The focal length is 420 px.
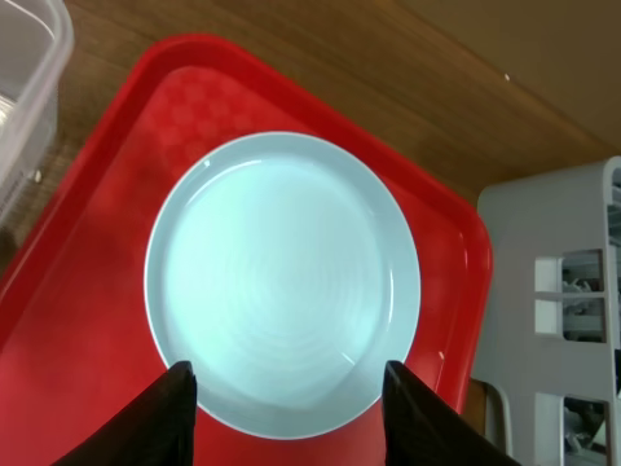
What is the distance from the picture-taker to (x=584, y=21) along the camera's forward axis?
35.6 cm

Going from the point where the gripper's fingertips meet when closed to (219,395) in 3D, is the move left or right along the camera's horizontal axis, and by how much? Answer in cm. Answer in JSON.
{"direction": "left", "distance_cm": 4.7}

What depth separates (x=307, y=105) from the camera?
0.963 ft

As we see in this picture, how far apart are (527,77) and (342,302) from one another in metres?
0.32

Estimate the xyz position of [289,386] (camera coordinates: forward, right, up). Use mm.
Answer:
(262, -14, -96)

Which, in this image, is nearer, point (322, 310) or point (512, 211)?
point (322, 310)

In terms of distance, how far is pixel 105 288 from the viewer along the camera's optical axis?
22.5cm

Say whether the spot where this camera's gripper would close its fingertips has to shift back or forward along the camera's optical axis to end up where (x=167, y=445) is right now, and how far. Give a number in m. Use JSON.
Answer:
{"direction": "back", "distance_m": 0.021}

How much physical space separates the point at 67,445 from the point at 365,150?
26.0 centimetres

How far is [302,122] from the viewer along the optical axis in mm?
301

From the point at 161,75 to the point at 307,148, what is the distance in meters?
0.10

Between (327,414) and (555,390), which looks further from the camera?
(555,390)

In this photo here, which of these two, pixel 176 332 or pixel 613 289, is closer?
pixel 176 332

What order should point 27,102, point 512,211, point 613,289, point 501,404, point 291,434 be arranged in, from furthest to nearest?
point 512,211 > point 501,404 > point 613,289 > point 291,434 > point 27,102

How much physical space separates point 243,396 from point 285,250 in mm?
94

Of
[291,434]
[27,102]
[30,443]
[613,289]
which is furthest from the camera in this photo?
[613,289]

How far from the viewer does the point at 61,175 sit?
22.6 cm

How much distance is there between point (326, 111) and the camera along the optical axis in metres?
0.30

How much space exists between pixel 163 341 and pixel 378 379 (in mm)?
141

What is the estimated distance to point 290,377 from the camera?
10.40 inches

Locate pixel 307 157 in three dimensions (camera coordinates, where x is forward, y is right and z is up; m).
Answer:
(0.287, -0.003, 0.051)

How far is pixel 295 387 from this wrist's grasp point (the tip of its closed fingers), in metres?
0.18

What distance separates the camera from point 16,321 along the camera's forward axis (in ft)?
0.66

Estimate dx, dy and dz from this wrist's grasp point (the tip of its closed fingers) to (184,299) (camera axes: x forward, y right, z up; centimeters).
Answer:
(14.6, -6.8, -0.5)

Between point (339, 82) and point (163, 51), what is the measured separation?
0.449 ft

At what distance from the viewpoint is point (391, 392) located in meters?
0.09

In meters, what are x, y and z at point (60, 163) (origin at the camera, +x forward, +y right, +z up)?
(0.227, -0.139, 0.039)
